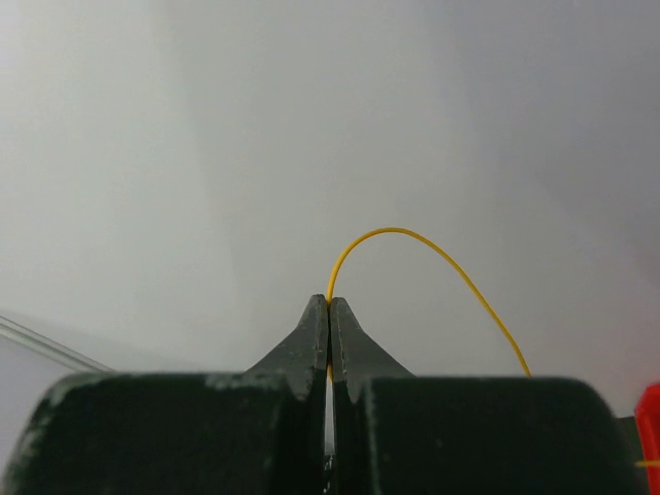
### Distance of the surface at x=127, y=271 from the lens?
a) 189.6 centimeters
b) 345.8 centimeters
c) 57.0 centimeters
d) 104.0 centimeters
c

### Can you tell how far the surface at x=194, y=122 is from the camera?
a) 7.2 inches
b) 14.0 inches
b

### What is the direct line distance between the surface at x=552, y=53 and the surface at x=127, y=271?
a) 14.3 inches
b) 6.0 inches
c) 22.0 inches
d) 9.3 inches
c

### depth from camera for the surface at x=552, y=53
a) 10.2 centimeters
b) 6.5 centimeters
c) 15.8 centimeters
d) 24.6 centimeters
d

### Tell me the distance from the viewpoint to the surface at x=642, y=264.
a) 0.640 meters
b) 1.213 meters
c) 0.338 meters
c

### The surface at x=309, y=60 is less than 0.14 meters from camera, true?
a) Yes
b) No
b

